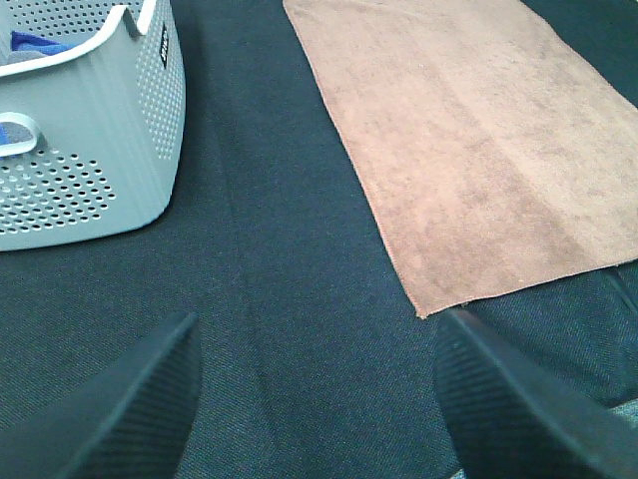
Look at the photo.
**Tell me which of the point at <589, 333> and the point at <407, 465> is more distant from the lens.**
the point at <589, 333>

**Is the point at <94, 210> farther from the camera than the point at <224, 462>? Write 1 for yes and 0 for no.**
1

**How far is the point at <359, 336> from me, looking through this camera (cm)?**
38.4 cm

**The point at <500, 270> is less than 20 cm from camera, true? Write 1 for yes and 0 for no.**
0

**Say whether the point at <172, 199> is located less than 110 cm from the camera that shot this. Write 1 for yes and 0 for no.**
1

